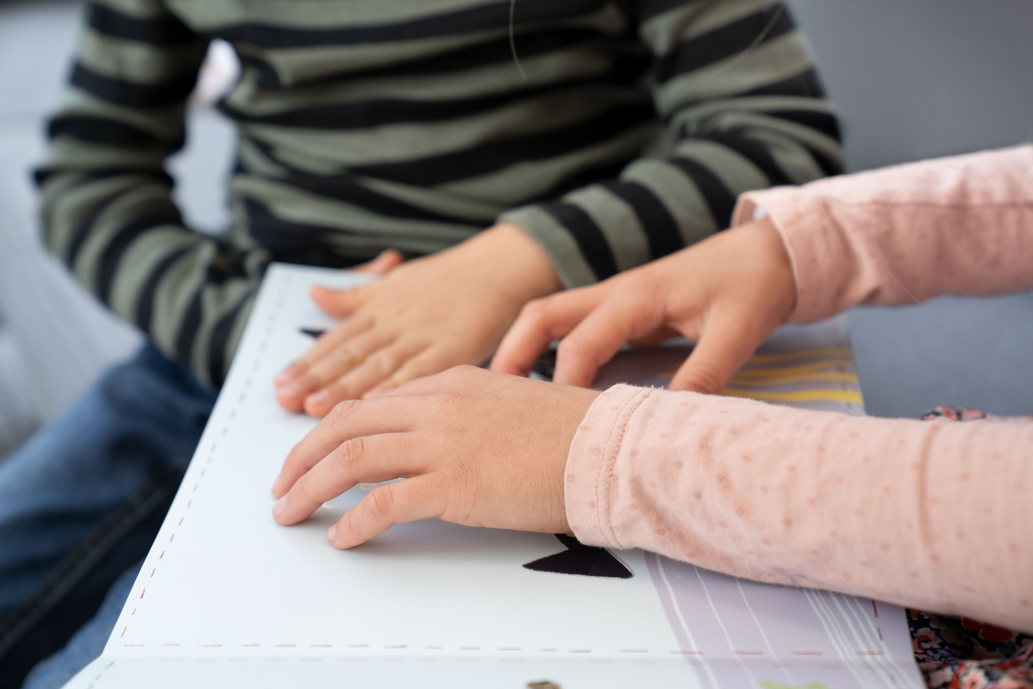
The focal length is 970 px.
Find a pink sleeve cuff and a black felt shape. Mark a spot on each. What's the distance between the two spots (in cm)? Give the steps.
Pink sleeve cuff: at (598, 465), depth ≈ 40.4 cm
Black felt shape: at (580, 561), depth ≈ 41.8 cm
Difference in the image plane ≈ 4.4 cm
Depth difference = 41.8 - 40.4 = 1.4 cm
Total distance = sqrt(difference in the image plane^2 + depth difference^2) = sqrt(4.4^2 + 1.4^2) = 4.6 cm
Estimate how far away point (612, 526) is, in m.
0.404
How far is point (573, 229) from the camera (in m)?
0.582
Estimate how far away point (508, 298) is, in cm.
56.7
